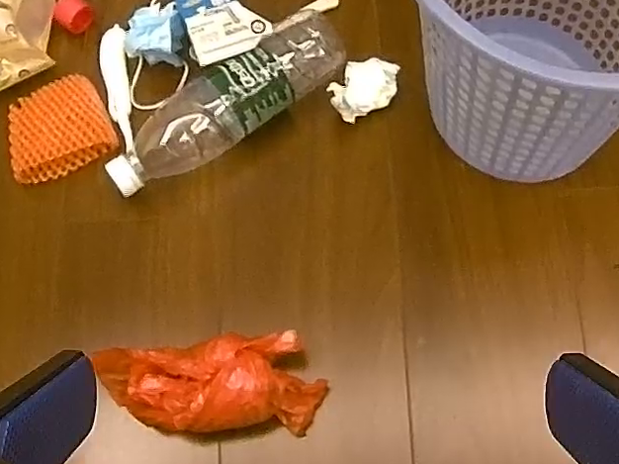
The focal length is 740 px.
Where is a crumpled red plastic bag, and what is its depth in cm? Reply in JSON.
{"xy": [214, 382], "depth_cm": 50.7}
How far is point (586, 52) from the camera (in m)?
0.611
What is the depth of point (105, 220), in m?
0.616
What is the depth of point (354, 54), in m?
0.674
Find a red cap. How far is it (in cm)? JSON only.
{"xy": [73, 12], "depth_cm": 68.3}
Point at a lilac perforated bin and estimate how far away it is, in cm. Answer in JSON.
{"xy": [560, 8], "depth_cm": 60.8}
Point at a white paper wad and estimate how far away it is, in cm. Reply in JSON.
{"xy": [365, 87], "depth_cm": 62.9}
